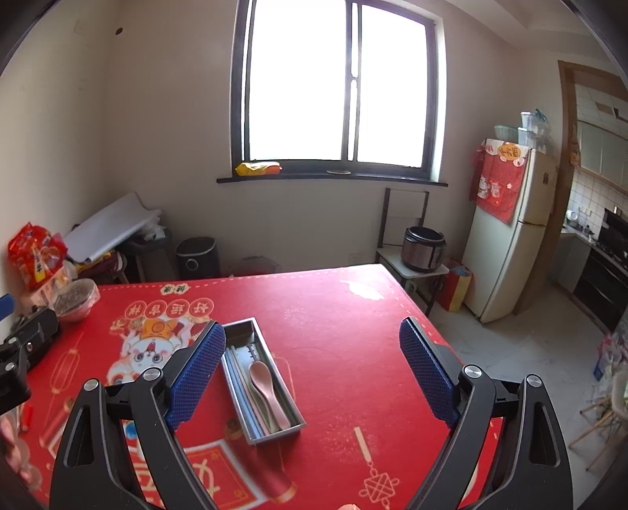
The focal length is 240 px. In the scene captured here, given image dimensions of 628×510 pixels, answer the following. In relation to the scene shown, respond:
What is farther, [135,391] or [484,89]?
[484,89]

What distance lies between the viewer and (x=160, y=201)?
3.919 ft

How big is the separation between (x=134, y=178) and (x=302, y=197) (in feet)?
3.391

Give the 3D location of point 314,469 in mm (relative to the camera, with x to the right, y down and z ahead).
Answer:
(7, 322, 270)

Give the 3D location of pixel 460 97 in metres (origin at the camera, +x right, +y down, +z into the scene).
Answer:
(1.096, -1.191, 1.211)

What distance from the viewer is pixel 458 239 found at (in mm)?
1781

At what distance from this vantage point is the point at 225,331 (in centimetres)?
50.2

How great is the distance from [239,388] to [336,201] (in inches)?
48.56

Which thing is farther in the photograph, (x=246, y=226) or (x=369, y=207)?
(x=369, y=207)

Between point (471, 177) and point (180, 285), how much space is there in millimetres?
2023

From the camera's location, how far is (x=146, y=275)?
1.264 meters

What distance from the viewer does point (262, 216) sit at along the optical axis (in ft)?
4.526

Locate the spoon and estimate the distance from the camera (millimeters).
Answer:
(261, 379), 402 millimeters

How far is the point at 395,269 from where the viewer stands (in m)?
1.423

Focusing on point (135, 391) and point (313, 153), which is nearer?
point (135, 391)

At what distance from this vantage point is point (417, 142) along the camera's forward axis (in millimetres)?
1514

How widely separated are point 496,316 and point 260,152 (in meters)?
2.114

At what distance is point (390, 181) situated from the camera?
1.443 metres

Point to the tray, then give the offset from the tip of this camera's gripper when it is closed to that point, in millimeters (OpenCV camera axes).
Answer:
(240, 330), offset (-158, 121, 391)
